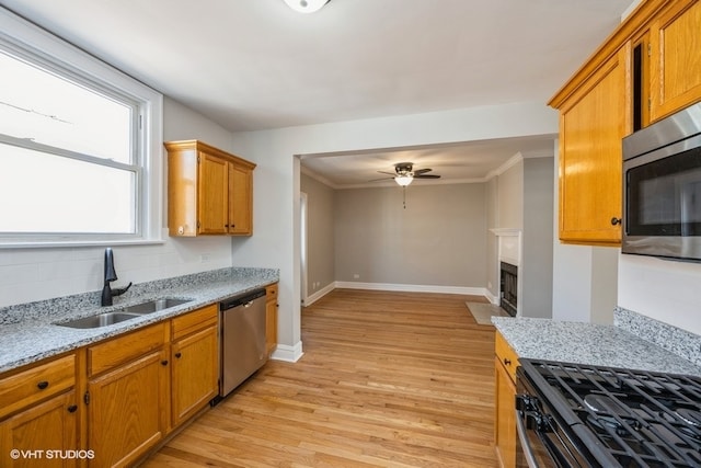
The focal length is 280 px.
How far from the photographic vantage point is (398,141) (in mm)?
2963

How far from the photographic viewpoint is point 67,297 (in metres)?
1.88

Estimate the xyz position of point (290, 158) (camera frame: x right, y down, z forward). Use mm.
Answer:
(-690, -874, 3256)

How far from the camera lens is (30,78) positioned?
179 centimetres

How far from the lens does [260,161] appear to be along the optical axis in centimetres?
337

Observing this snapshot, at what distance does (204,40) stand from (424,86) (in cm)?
165

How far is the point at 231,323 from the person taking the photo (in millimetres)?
2473

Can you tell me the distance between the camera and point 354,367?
3.08 metres

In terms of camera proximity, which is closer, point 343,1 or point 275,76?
point 343,1

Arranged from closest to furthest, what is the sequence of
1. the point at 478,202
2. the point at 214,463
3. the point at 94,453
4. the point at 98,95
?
the point at 94,453
the point at 214,463
the point at 98,95
the point at 478,202

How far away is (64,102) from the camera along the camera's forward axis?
1.97 m

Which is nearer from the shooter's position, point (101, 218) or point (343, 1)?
point (343, 1)

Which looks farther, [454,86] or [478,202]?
[478,202]

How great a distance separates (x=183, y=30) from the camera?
5.66ft

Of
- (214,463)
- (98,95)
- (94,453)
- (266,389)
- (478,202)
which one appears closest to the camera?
(94,453)

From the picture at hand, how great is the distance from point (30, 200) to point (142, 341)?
45.5 inches

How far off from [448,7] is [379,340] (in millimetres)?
3555

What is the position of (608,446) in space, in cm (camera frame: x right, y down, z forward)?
(68, 56, 74)

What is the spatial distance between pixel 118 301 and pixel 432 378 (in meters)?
2.85

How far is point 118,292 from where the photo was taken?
2119 millimetres

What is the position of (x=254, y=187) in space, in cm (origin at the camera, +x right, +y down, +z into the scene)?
(-114, -55, 336)

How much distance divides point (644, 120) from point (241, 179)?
3.11 meters

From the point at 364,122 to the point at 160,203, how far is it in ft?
7.06
